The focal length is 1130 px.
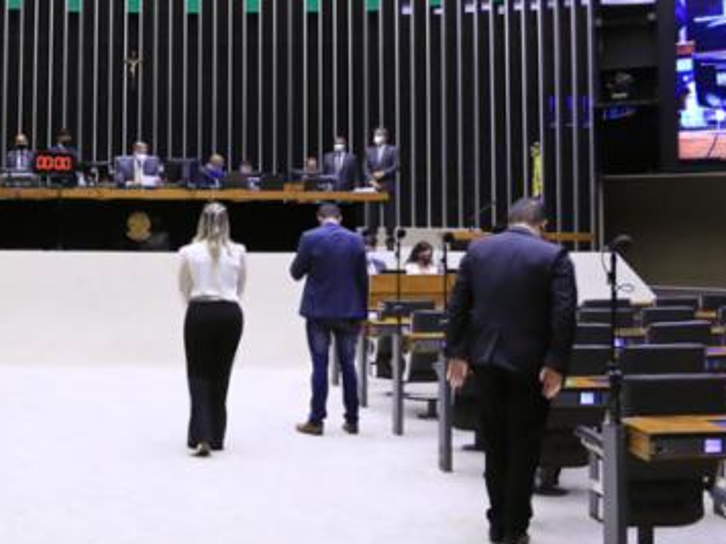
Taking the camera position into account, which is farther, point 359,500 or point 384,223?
point 384,223

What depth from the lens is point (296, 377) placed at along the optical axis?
10576 millimetres

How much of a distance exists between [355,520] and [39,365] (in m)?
6.12

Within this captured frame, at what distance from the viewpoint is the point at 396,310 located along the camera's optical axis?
8836 millimetres

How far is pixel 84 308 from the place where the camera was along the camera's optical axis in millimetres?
11220

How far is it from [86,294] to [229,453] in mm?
4991

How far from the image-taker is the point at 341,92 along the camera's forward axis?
18774 mm

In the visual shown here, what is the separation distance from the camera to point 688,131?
16623 mm

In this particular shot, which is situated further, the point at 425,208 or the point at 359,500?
the point at 425,208

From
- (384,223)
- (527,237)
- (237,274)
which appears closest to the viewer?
(527,237)

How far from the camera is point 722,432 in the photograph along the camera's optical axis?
4.23 metres

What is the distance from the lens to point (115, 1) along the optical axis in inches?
719

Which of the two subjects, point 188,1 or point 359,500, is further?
point 188,1

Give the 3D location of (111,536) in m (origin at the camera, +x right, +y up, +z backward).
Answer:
(-1.08, -1.13, -4.80)

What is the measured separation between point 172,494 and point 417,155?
528 inches

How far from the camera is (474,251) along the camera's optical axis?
5043 millimetres

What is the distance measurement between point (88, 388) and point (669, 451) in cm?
604

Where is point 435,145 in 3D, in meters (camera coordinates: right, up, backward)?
(1.07, 2.02, -18.53)

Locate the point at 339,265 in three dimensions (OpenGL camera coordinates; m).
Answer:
(-0.17, 0.04, -7.46)

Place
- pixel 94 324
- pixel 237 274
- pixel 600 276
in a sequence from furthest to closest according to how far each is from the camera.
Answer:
1. pixel 600 276
2. pixel 94 324
3. pixel 237 274

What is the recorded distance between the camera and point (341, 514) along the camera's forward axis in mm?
5472

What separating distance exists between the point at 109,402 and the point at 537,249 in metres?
4.56

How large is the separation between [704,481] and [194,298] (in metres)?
2.89
